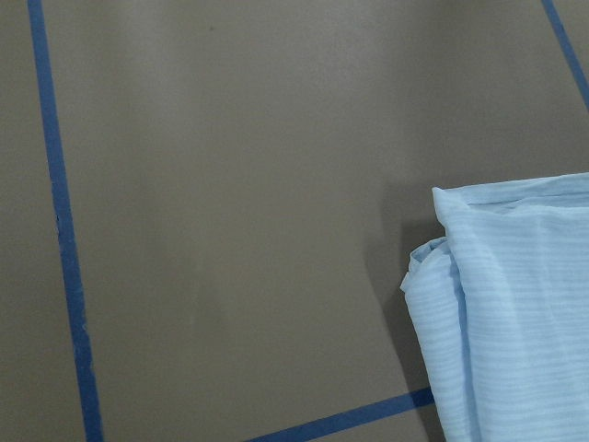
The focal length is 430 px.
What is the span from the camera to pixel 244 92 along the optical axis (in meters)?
0.308

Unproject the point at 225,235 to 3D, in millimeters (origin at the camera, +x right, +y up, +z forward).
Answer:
(-45, -8, 282)

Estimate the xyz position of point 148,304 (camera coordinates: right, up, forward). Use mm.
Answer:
(-91, -50, 267)

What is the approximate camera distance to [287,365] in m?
0.267

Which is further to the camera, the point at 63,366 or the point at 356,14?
the point at 356,14

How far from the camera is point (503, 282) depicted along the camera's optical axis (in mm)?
261

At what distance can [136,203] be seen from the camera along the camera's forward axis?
0.923 ft

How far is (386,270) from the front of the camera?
0.288 meters

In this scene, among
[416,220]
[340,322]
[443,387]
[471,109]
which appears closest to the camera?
[443,387]

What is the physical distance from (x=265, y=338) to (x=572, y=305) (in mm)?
200

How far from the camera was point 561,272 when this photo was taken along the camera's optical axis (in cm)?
27.9

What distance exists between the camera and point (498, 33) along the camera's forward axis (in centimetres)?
34.3

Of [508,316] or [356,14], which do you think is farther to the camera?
[356,14]

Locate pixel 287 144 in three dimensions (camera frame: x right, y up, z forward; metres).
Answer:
(-0.005, 0.056, 0.302)

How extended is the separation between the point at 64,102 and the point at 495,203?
0.300 meters

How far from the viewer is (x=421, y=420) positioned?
0.267m

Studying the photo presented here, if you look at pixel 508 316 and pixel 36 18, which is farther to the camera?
pixel 36 18

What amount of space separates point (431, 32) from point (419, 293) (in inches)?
8.35

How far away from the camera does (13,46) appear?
29.8cm

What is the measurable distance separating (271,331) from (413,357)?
9.3cm

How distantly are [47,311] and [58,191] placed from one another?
7.7 centimetres

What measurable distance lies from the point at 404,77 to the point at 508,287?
169 millimetres

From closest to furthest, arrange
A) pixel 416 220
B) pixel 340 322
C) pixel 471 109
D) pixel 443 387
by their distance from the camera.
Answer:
1. pixel 443 387
2. pixel 340 322
3. pixel 416 220
4. pixel 471 109
